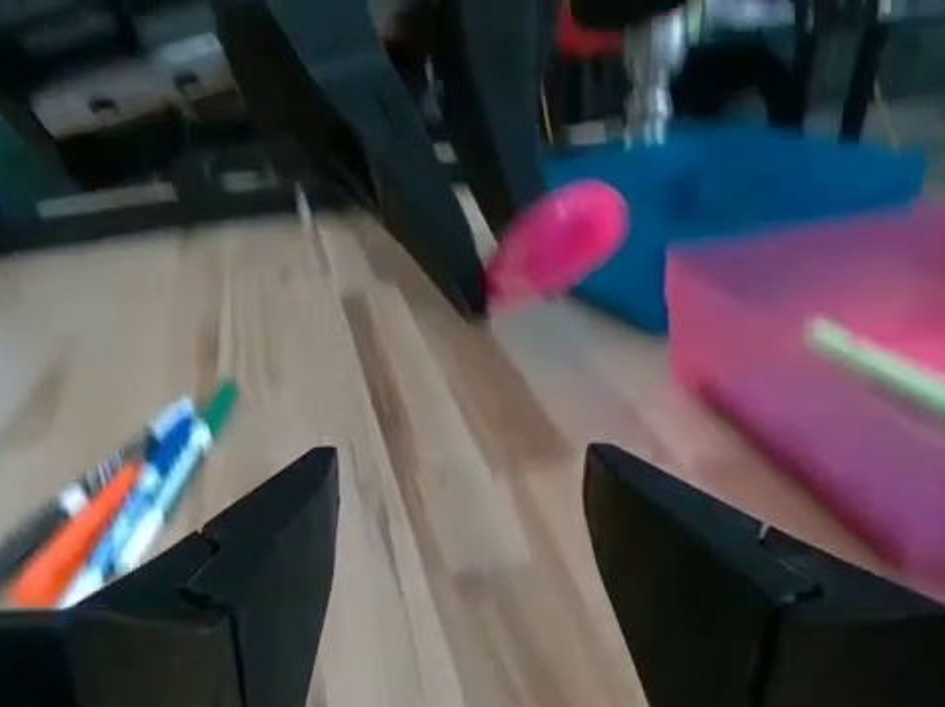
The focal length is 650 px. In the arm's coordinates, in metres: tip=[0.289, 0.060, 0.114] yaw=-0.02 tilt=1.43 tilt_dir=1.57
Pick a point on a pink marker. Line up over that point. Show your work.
Pink marker: pixel (566, 232)
Spot straight below the gripper: below the image
Offset right in the image ≈ 0.021 m
Offset up in the image ≈ 0.021 m
Image right, in the arm's axes = (cos(yaw), sin(yaw)) = (cos(-0.02), sin(-0.02)) = (1.000, -0.020)
Image up, in the arm's axes = (-sin(yaw), cos(yaw)) = (0.020, 1.000)
Move = offset right · image right + offset up · image up = 0.021 · (1.000, -0.020) + 0.021 · (0.020, 1.000) = (0.021, 0.021) m
Goal = tip + move = (0.289, 0.060) + (0.021, 0.021) = (0.310, 0.081) m
Length of the move = √(0.021² + 0.021²) = 0.030 m
Lined up before moving (within 0.02 m)? 0.030 ≥ 0.02, so no
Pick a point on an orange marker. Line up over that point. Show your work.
Orange marker: pixel (38, 590)
Spot straight below the gripper: below the image
Offset right in the image ≈ -0.174 m
Offset up in the image ≈ 0.092 m
Image right, in the arm's axes = (cos(yaw), sin(yaw)) = (cos(-0.02), sin(-0.02)) = (1.000, -0.020)
Image up, in the arm's axes = (-sin(yaw), cos(yaw)) = (0.020, 1.000)
Move = offset right · image right + offset up · image up = -0.174 · (1.000, -0.020) + 0.092 · (0.020, 1.000) = (-0.172, 0.095) m
Goal = tip + move = (0.289, 0.060) + (-0.172, 0.095) = (0.117, 0.155) m
Length of the move = √((-0.172)² + 0.095²) = 0.196 m
Lined up before moving (within 0.02 m)? 0.196 ≥ 0.02, so no
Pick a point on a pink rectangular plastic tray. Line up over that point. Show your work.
Pink rectangular plastic tray: pixel (908, 276)
Spot straight below the gripper: below the image
Offset right in the image ≈ 0.272 m
Offset up in the image ≈ 0.271 m
Image right, in the arm's axes = (cos(yaw), sin(yaw)) = (cos(-0.02), sin(-0.02)) = (1.000, -0.020)
Image up, in the arm's axes = (-sin(yaw), cos(yaw)) = (0.020, 1.000)
Move = offset right · image right + offset up · image up = 0.272 · (1.000, -0.020) + 0.271 · (0.020, 1.000) = (0.277, 0.266) m
Goal = tip + move = (0.289, 0.060) + (0.277, 0.266) = (0.566, 0.326) m
Length of the move = √(0.277² + 0.266²) = 0.384 m
Lined up before moving (within 0.02 m)? 0.384 ≥ 0.02, so no
